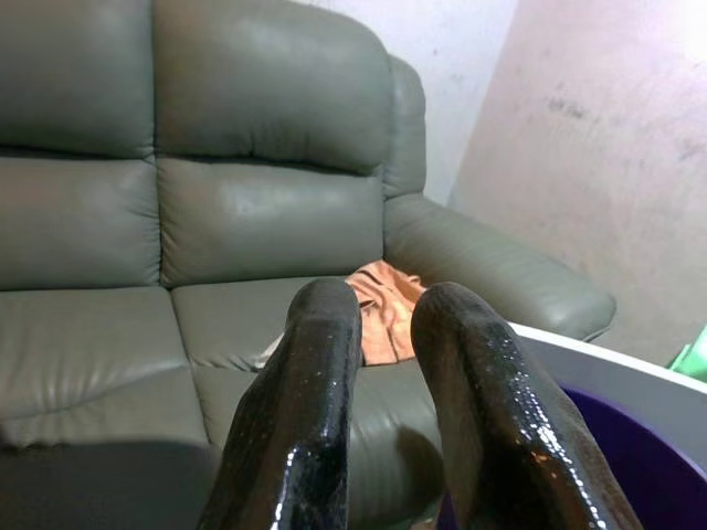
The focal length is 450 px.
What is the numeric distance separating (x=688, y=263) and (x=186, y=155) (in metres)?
1.160

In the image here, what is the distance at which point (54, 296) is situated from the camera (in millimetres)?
804

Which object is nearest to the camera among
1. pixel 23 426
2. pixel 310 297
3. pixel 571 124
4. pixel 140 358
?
pixel 310 297

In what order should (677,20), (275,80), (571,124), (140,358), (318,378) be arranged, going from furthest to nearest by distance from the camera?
(571,124) → (677,20) → (275,80) → (140,358) → (318,378)

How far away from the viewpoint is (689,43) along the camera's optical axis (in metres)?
1.043

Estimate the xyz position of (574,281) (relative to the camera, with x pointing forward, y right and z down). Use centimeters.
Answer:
(91.8, 44.7, 3.2)

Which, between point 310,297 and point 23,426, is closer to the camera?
point 310,297

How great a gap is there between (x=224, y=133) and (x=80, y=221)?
0.318 m

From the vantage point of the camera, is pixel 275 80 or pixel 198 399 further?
pixel 275 80

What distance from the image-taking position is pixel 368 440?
0.640 metres

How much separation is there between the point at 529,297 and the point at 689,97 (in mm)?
661

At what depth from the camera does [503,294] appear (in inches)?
35.21

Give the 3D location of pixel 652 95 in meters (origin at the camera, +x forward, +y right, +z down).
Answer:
(1.113, 0.737, -0.426)

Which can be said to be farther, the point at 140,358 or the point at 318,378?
the point at 140,358

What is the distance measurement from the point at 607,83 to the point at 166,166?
1.139m

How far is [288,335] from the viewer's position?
0.248 ft

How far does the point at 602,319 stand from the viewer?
2.846 ft

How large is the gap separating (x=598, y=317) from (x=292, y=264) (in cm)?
63.0

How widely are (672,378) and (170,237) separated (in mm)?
858

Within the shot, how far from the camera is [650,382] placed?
56.0 centimetres

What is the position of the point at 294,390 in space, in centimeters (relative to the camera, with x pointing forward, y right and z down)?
(6.1, -0.9, 1.7)

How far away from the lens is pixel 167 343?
0.735m

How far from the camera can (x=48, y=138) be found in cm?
81.9
